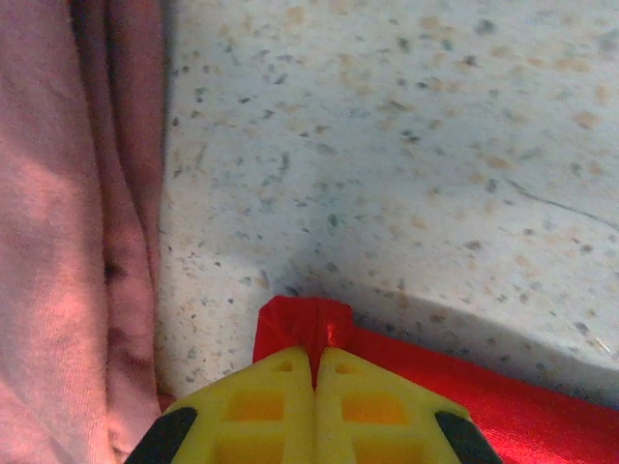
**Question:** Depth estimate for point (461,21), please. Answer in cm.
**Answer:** roughly 7.9 cm

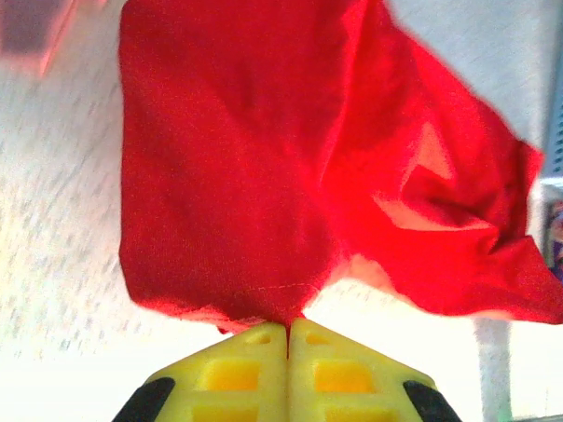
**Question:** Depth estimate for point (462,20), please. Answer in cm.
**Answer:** roughly 44.1 cm

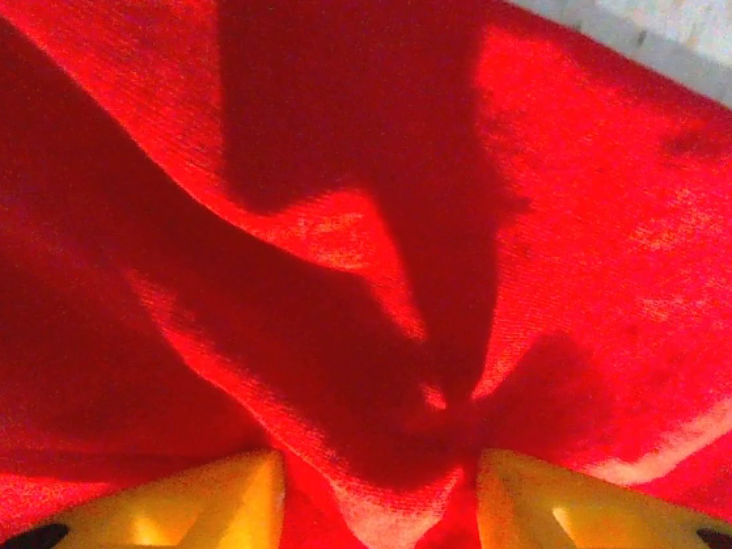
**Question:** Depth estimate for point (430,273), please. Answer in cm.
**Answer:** roughly 8.5 cm

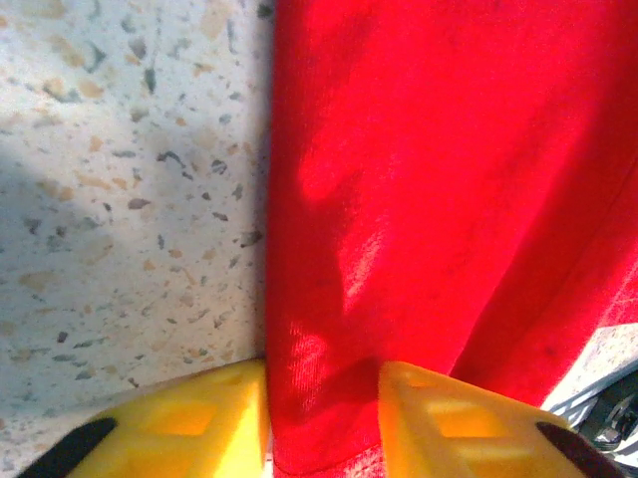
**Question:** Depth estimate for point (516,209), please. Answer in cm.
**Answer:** roughly 10.3 cm

